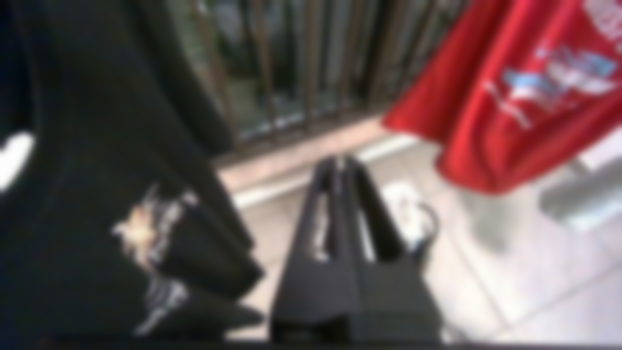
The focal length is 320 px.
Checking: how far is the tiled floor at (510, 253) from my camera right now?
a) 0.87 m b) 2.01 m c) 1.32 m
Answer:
c)
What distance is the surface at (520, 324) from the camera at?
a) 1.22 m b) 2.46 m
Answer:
a)
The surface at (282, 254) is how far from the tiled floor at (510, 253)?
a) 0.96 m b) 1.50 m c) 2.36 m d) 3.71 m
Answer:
a)
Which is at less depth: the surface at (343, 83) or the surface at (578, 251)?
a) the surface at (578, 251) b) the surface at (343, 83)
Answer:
b)
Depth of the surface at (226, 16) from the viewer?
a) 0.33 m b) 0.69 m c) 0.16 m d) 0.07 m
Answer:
b)
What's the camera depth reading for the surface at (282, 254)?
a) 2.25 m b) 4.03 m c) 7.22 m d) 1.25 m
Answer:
d)
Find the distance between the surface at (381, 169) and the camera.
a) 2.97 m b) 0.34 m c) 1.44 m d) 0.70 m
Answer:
c)
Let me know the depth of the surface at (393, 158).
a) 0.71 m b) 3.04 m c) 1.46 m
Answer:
c)
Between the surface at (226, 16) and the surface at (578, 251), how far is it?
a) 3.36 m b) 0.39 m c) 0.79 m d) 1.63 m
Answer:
d)
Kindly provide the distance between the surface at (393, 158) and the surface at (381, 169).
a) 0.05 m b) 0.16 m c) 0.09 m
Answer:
c)
